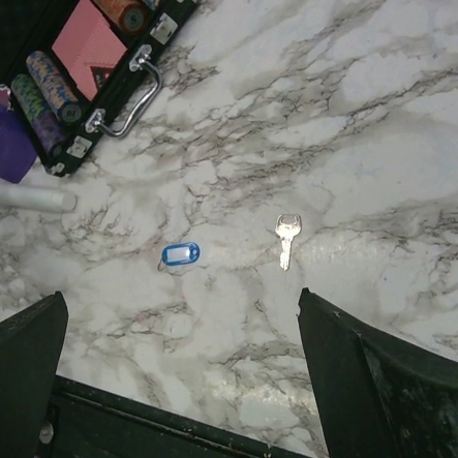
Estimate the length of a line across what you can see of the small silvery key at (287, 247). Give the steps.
Real size ~ 5.1 cm
Opposite edges: (287, 214), (287, 268)
Apparent size = 268 - 214 = 54 px
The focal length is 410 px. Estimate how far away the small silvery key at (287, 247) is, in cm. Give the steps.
Distance from the camera = focal length * real size / apparent size = 410 * 5.1 / 54 = 38.7 cm
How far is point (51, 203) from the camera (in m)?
0.557
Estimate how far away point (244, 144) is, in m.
0.423
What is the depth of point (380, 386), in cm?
8.3
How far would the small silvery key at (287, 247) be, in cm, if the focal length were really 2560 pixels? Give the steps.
Distance from the camera = focal length * real size / apparent size = 2560 * 5.1 / 54 = 241.8 cm
